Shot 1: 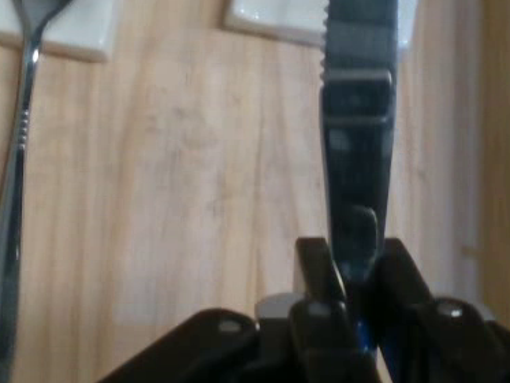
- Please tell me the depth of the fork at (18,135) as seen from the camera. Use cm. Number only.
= 33.2
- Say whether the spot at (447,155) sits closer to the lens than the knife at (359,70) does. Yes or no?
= No
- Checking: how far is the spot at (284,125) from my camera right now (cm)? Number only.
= 35.2
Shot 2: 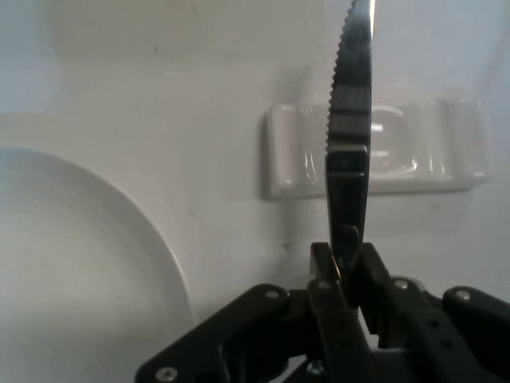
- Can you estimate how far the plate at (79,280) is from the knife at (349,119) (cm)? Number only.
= 14.1
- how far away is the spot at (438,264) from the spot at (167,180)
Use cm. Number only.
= 13.2
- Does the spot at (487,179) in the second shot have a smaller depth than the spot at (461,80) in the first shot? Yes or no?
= Yes
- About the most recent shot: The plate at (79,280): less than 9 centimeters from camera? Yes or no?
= No
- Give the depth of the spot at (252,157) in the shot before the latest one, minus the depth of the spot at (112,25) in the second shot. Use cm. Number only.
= 11.7
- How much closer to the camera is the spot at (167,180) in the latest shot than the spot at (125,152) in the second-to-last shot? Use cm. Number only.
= 12.0
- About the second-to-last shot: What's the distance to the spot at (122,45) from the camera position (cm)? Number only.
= 34.9
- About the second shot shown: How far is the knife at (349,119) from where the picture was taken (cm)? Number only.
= 15.1
